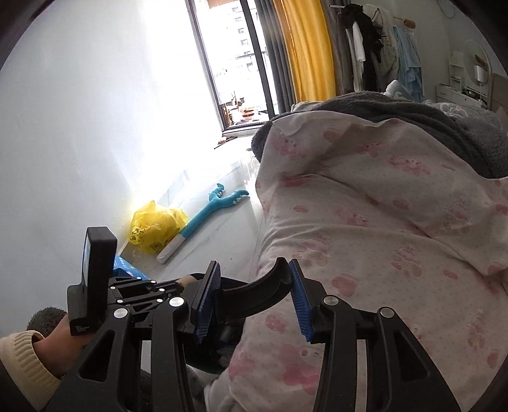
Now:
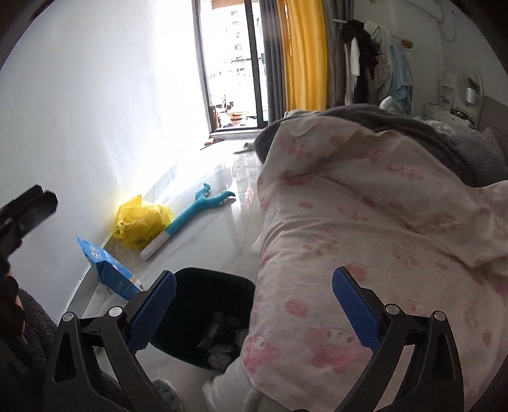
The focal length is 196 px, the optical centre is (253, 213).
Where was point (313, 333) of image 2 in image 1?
[288, 352]
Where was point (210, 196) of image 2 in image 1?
[224, 196]
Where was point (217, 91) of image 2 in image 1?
[224, 89]
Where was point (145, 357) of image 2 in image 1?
hidden
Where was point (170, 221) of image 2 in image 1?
[185, 224]
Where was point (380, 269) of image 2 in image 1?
[374, 283]
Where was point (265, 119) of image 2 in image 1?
[276, 113]
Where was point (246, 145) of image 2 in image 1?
hidden
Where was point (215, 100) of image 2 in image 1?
[224, 98]
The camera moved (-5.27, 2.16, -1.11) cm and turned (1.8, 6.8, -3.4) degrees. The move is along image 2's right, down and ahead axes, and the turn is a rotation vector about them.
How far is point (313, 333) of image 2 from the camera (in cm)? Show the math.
Match in image 1: (288, 352)
Lens distortion: too large to triangulate
Depth ≈ 16.2 cm
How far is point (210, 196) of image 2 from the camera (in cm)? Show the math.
Match in image 1: (224, 196)
Lens distortion: small
Corrected for the turn = (224, 196) rotated by (-1.8, -6.8, 3.4) degrees = (201, 199)
Shift in x = 201 − 210 = -9 px, too small to triangulate
Depth ≈ 121.0 cm
